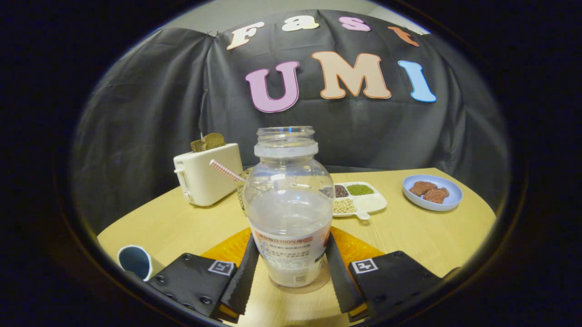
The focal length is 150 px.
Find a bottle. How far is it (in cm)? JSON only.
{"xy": [288, 192], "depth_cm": 8.7}
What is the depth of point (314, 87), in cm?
58.5
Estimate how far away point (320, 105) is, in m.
0.607
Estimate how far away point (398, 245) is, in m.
0.160
